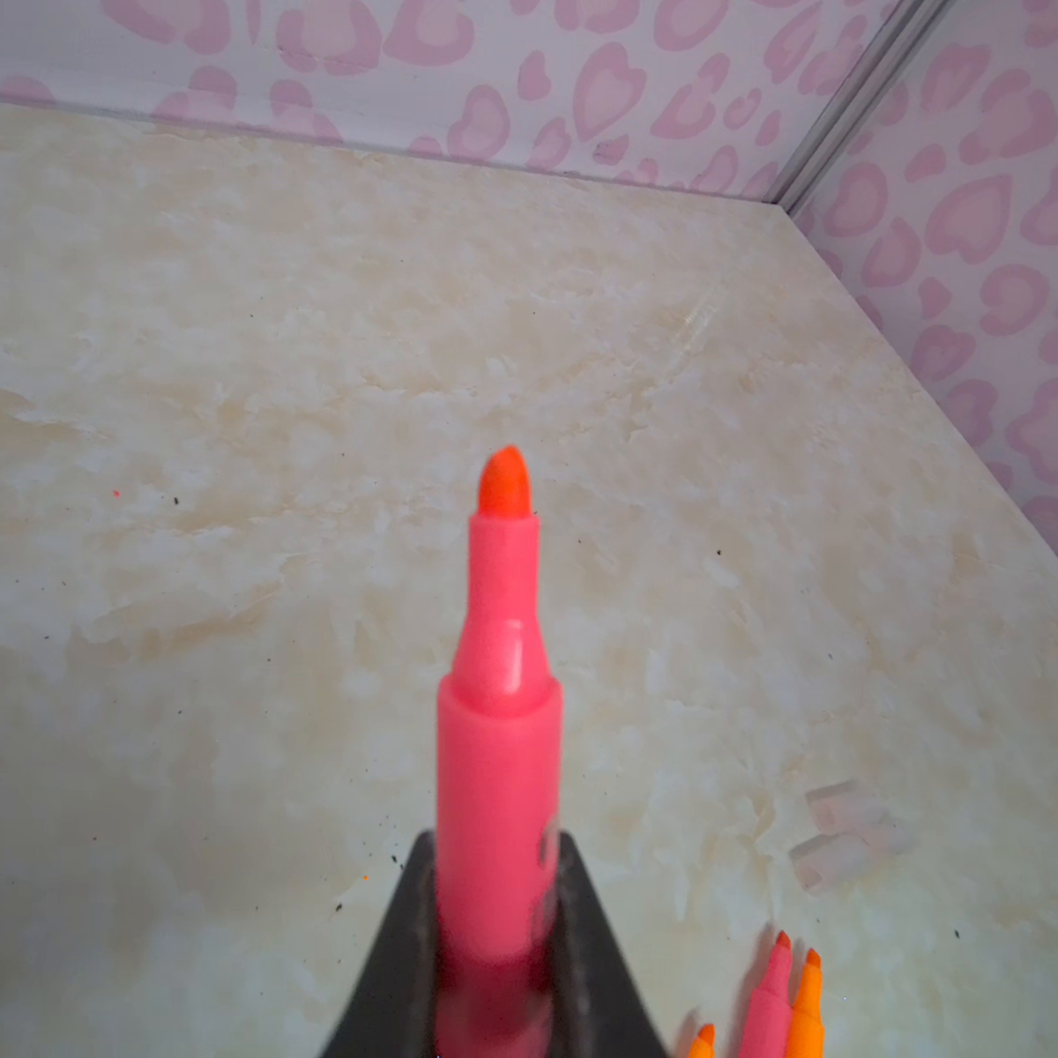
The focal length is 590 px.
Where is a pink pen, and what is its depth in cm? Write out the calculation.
Pixel: (497, 696)
Edges: (438, 751), (560, 753)
Size in pixels = √((560 − 438)² + (753 − 751)²) = 122 px
True size ≈ 1.4 cm
Distance from the camera = focal length × true size / size in pixels = 590 × 1.4 / 122 = 6.8 cm
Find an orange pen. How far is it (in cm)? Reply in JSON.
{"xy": [815, 972], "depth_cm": 25.5}
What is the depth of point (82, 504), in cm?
26.0
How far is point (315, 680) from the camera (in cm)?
25.6
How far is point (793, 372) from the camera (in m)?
0.513
